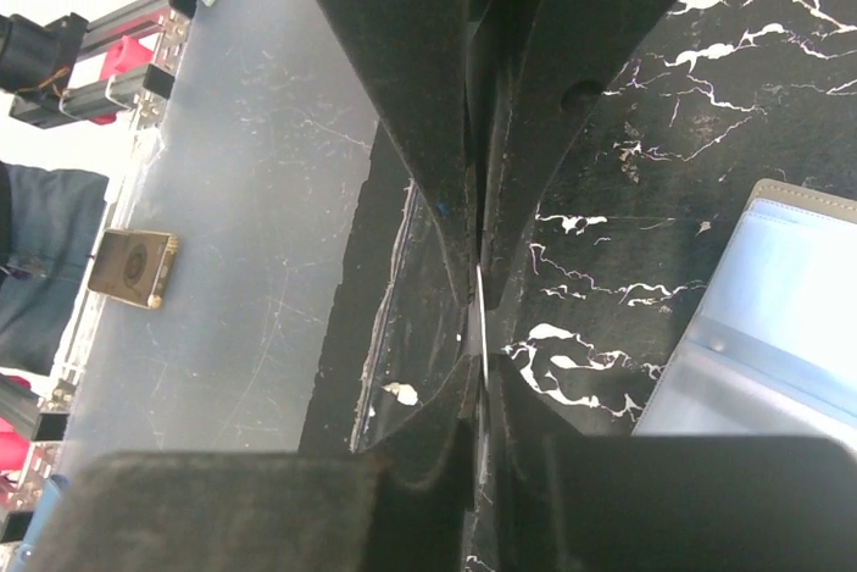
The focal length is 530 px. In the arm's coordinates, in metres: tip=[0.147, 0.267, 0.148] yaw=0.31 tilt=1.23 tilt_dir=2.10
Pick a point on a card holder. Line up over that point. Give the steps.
Card holder: pixel (840, 346)
Spot straight below the gripper: (625, 403)
Gap right in the image ≈ 0.094 m
Gap up in the image ≈ 0.016 m
Image right, in the arm's axes = (cos(yaw), sin(yaw)) = (cos(0.31), sin(0.31)) = (0.952, 0.305)
Image up, in the arm's axes = (-sin(yaw), cos(yaw)) = (-0.305, 0.952)
Move = gap right · image right + gap up · image up = 0.094 · (0.952, 0.305) + 0.016 · (-0.305, 0.952) = (0.085, 0.044) m
New position = tip + move = (0.147, 0.267) + (0.085, 0.044) = (0.232, 0.311) m
Length of the move = √(0.085² + 0.044²) = 0.096 m
Lined up already (within 0.02 m)? 0.096 ≥ 0.02, so no
